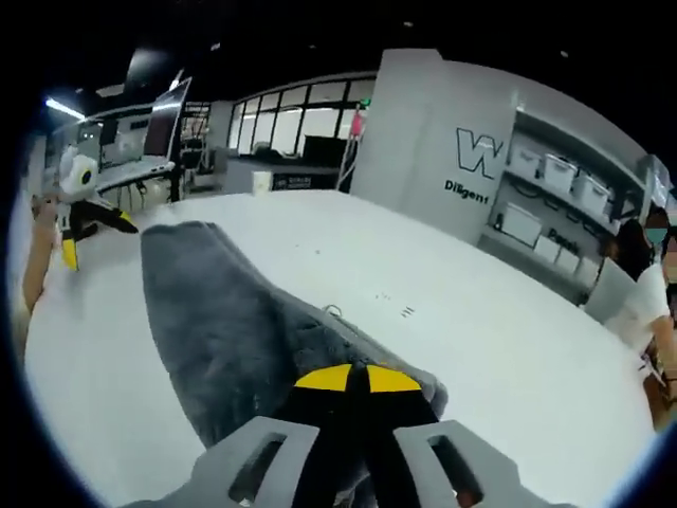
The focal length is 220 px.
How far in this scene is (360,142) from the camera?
241.1 centimetres

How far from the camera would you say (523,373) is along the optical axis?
228mm

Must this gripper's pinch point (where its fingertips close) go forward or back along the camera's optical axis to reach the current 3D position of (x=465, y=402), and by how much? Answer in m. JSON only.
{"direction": "forward", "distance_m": 0.058}

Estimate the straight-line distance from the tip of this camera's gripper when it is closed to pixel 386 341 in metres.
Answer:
0.14

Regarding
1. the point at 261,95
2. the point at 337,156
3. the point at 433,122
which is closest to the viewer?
the point at 433,122

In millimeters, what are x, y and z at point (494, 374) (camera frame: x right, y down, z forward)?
(190, 145, 226)

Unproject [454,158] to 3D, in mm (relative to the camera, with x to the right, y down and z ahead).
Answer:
(1145, -1177, 2091)

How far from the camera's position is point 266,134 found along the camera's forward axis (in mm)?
4514

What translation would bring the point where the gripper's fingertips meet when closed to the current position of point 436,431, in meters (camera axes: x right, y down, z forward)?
(0.016, -0.002, -0.074)

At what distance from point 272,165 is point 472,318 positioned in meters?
2.19

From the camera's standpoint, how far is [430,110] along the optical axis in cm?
199.5

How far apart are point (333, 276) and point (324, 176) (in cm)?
250.0

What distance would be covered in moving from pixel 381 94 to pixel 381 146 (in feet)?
2.34

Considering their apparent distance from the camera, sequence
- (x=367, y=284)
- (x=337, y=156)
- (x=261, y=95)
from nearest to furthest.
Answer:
(x=367, y=284) → (x=337, y=156) → (x=261, y=95)

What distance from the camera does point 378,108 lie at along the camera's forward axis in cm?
222.9

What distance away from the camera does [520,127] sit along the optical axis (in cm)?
139.8

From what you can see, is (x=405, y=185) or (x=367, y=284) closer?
(x=367, y=284)

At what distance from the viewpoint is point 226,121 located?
4.74 m

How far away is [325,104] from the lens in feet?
11.05

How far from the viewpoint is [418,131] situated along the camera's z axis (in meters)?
2.15

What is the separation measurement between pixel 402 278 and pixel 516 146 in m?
1.92

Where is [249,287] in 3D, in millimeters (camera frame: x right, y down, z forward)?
(-133, 30, 270)

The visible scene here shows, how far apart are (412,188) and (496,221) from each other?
106.6cm

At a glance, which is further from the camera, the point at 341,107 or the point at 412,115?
the point at 341,107

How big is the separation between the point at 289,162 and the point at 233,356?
2.55 meters

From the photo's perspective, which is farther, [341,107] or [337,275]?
[341,107]

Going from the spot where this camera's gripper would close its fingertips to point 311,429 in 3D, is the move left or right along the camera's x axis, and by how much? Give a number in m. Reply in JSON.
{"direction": "left", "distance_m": 0.024}
